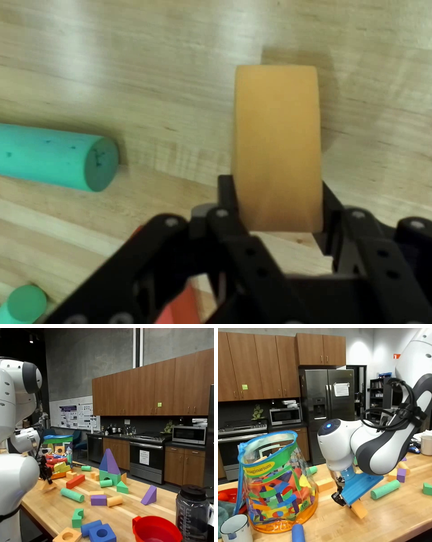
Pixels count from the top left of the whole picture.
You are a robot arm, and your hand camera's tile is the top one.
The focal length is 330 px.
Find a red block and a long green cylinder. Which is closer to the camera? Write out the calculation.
Red block: pixel (180, 310), depth ≈ 25.5 cm
Long green cylinder: pixel (14, 152), depth ≈ 22.3 cm
Depths: 22.3 < 25.5
Answer: long green cylinder
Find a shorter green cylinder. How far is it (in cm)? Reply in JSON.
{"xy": [26, 303], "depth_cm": 33.4}
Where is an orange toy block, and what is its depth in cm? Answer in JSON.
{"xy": [277, 130], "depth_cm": 14.8}
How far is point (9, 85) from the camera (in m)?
0.245
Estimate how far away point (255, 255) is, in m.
0.094
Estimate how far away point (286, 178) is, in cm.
14.4
